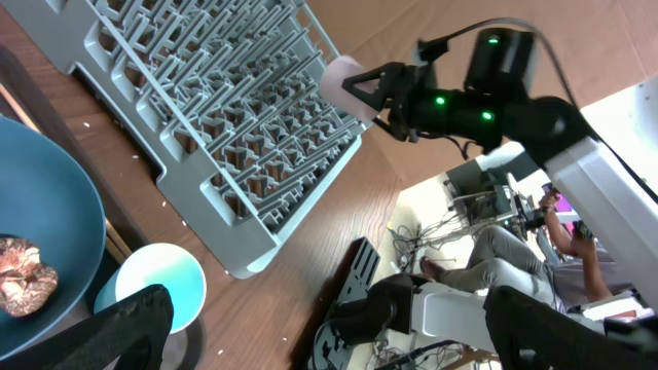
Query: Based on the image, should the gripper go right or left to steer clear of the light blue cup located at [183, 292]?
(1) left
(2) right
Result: (2) right
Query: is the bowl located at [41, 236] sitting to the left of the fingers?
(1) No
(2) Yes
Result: (2) Yes
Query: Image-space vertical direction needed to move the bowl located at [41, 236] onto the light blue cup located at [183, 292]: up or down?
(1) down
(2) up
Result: (1) down
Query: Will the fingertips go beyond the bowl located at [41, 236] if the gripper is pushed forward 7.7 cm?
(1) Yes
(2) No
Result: (2) No
